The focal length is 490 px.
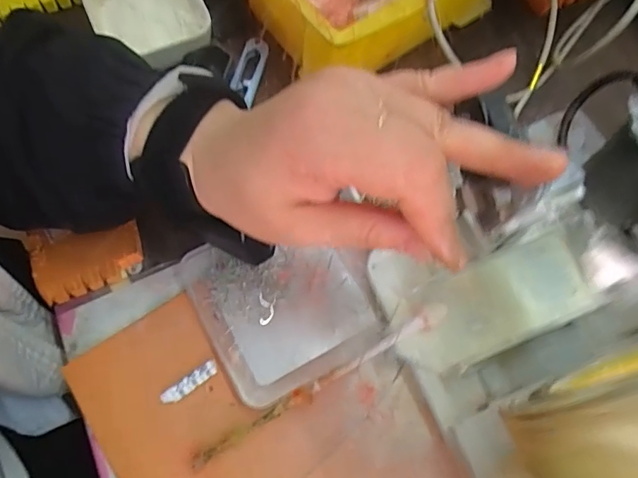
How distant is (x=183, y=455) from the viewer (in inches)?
10.84

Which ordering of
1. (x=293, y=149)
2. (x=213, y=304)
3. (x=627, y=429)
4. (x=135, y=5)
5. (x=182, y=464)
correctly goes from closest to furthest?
(x=627, y=429), (x=293, y=149), (x=182, y=464), (x=213, y=304), (x=135, y=5)

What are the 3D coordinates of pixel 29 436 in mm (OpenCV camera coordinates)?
(-210, 143, 345)

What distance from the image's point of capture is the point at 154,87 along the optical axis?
9.43 inches

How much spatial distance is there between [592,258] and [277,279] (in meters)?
0.180

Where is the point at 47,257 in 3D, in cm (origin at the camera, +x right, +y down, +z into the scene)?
(-17.4, 1.2, 30.5)

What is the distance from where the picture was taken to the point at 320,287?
317 mm

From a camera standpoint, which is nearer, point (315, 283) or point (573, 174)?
point (573, 174)

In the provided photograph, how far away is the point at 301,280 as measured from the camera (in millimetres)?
317

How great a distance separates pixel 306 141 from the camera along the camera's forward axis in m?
0.178

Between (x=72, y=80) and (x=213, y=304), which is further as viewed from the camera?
(x=213, y=304)

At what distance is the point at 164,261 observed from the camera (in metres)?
0.322

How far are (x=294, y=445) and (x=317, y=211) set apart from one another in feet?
0.493

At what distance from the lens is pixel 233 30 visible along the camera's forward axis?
1.279 ft

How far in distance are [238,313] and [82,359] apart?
0.098 m

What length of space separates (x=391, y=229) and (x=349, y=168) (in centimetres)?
3.3

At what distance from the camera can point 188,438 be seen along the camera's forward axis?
0.281 meters

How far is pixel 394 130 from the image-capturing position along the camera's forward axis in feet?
0.597

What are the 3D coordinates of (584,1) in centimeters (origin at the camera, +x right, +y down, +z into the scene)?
(21.9, -19.7, 41.5)

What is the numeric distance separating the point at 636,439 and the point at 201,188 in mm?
175

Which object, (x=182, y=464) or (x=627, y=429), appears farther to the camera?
(x=182, y=464)

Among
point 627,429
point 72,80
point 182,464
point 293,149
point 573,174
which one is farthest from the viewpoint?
point 182,464

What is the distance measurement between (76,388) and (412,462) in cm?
20.2
